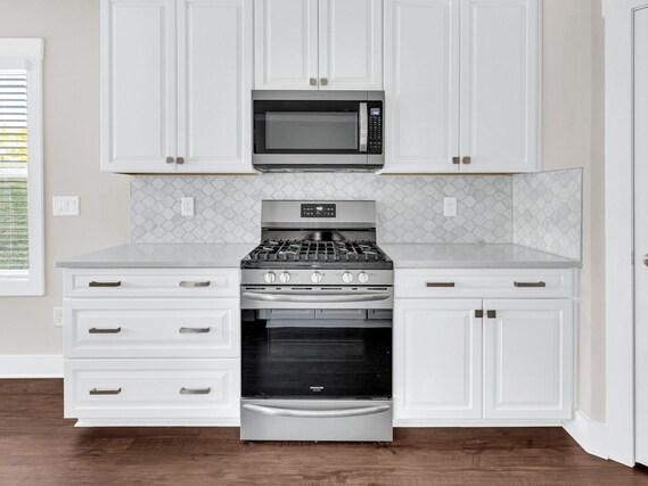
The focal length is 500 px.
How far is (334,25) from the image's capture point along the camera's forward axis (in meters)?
2.64

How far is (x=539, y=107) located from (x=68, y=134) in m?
2.75

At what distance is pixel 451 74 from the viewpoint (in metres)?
2.66

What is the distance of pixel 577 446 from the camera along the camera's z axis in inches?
93.4

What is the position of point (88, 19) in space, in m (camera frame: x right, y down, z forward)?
(-1.46, -1.39, 3.09)

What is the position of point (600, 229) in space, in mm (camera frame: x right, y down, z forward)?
(1221, -60, 2265)

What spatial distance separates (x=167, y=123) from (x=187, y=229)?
2.25 feet

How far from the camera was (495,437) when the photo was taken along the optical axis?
246cm

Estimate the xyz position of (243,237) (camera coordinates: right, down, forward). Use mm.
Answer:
(-494, -35, 3058)

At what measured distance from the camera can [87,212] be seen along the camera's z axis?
3.12 metres

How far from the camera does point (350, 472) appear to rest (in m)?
2.11

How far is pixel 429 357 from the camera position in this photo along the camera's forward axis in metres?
2.38

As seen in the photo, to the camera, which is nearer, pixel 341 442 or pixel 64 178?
pixel 341 442

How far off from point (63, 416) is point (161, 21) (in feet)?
7.06

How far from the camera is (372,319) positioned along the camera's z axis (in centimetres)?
235

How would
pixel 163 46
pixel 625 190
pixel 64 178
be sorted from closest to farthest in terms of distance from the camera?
pixel 625 190 → pixel 163 46 → pixel 64 178

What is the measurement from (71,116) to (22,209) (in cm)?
67

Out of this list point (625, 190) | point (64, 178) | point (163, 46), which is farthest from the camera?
point (64, 178)

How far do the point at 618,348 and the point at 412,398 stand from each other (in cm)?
91

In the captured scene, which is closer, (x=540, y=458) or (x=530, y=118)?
(x=540, y=458)

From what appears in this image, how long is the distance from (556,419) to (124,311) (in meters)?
2.10

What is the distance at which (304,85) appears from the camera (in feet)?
8.75
